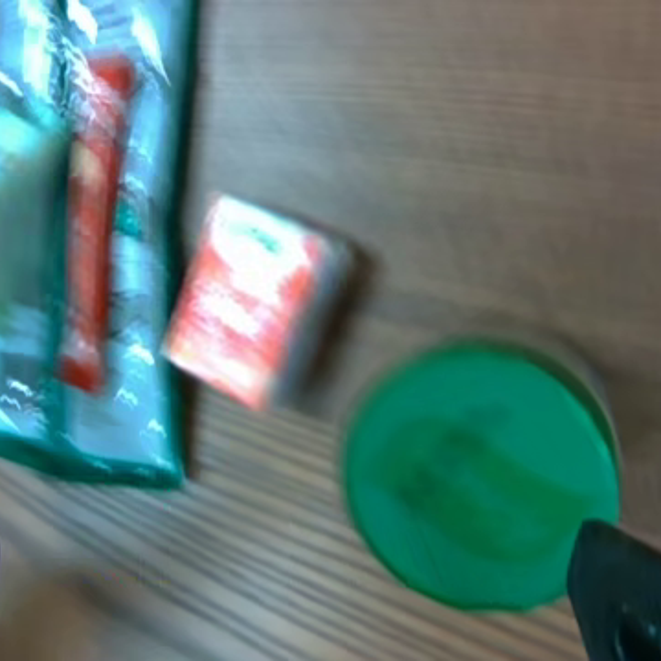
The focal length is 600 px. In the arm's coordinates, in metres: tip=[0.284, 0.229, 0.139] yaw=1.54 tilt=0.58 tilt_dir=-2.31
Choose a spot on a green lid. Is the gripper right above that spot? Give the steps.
Green lid: pixel (481, 470)
Spot straight below the gripper: (393, 454)
Error right in the picture ≈ 0.021 m
Error up in the picture ≈ -0.001 m
Picture right, in the arm's axes = (cos(yaw), sin(yaw)) = (cos(1.54), sin(1.54)) = (0.031, 1.000)
Picture up, in the arm's axes = (-sin(yaw), cos(yaw)) = (-1.000, 0.031)
Move = error right · picture right + error up · picture up = 0.021 · (0.031, 1.000) + (-0.001) · (-1.000, 0.031) = (0.002, 0.021) m
New position = tip + move = (0.284, 0.229) + (0.002, 0.021) = (0.286, 0.250) m
Length of the move = √(0.002² + 0.021²) = 0.021 m
Lined up (within 0.02 m)? 0.021 ≥ 0.02, so no
